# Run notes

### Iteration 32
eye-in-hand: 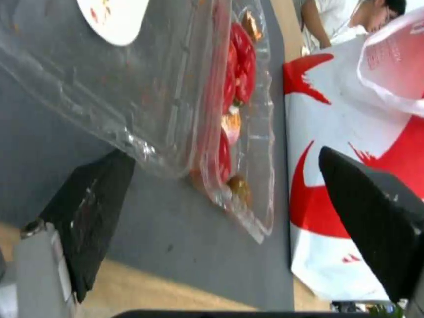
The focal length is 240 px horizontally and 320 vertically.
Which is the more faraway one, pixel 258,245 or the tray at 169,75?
pixel 258,245

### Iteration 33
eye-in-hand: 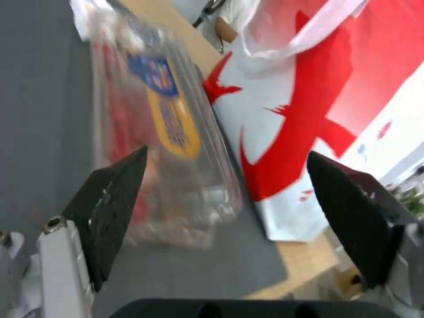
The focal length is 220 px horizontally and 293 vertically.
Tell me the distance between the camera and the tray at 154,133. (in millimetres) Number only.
254

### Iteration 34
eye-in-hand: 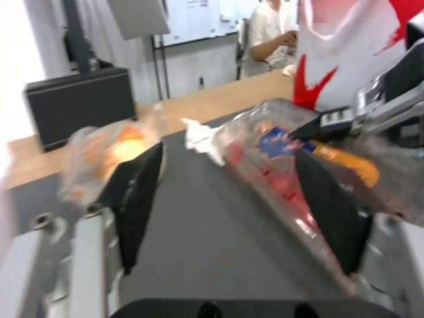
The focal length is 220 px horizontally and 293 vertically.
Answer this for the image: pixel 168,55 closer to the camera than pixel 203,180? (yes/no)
no
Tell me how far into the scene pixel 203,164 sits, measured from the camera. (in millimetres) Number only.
322
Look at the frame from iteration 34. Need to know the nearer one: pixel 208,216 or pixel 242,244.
pixel 242,244
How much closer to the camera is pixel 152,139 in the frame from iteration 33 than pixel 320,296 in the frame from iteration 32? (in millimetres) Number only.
130
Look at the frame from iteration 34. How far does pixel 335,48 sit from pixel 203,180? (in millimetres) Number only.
270
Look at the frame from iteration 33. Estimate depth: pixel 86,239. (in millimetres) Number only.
73
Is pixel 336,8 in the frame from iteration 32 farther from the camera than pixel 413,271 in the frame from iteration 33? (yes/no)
yes
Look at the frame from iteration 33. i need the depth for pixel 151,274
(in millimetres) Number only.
163
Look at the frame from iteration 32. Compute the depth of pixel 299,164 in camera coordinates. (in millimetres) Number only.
364
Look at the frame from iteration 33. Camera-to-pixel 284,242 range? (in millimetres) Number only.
363
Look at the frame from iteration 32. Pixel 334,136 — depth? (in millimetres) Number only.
332
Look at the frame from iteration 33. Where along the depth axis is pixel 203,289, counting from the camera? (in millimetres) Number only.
191
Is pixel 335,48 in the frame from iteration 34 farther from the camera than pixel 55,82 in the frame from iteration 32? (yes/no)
yes
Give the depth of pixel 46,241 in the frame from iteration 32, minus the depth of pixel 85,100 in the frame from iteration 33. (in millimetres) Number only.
-138
